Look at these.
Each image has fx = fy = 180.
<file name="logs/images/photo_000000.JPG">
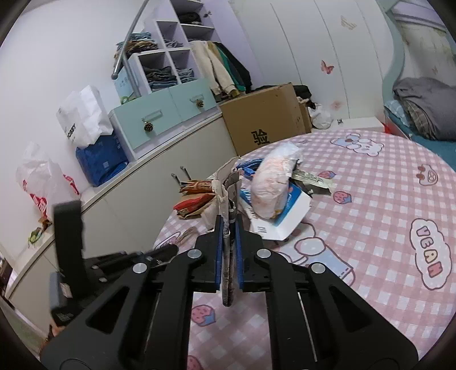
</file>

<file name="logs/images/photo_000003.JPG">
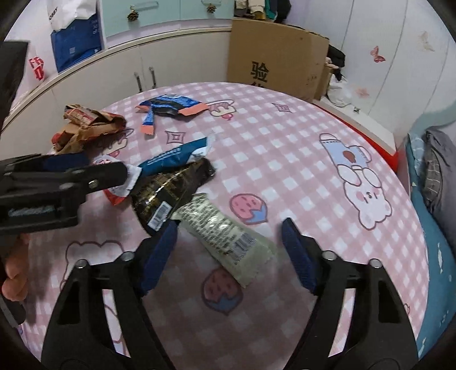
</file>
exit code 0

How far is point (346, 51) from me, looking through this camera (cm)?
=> 83.0 cm
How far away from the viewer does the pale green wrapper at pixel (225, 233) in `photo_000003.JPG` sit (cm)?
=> 11.1 cm
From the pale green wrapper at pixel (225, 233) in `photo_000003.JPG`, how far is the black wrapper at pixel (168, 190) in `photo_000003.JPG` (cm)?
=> 5.1 cm
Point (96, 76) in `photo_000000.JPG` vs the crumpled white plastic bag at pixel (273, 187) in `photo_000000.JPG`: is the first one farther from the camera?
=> yes
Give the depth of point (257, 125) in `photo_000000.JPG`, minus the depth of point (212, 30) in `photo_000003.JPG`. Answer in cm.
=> 39.7 cm
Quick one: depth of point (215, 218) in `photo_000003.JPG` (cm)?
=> 11.8 cm
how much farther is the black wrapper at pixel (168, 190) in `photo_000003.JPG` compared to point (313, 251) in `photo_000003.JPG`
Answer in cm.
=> 4.5 cm
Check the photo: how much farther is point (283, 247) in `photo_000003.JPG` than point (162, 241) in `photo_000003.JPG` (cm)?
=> 2.9 cm
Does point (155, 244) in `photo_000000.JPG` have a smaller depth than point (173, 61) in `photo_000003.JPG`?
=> yes
